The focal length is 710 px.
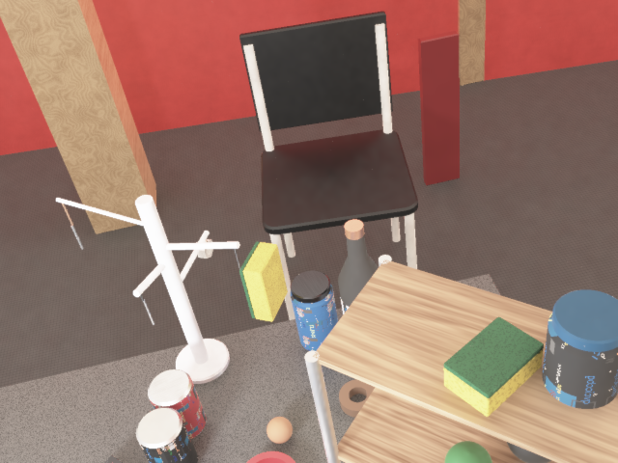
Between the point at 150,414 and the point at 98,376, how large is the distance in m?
0.265

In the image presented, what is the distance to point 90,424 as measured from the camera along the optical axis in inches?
49.49

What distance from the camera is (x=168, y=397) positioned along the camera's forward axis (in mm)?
1140

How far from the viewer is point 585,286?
7.346ft

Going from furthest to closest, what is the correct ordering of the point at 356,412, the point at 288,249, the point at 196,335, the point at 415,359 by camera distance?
the point at 288,249, the point at 196,335, the point at 356,412, the point at 415,359

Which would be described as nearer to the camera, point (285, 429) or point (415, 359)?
point (415, 359)

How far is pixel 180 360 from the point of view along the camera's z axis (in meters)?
1.325

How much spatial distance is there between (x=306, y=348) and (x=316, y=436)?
0.185 m

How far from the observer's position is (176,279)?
117.4cm

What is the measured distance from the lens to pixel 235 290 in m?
2.447

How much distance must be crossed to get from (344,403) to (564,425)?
555 millimetres

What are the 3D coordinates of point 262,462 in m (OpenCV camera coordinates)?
(-0.075, 0.371, 1.133)

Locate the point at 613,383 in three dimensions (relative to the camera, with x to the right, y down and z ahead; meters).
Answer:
(0.288, 0.144, 0.667)

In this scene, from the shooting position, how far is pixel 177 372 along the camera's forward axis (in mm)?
1177

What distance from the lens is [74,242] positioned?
9.127 ft

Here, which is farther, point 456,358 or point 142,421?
point 142,421
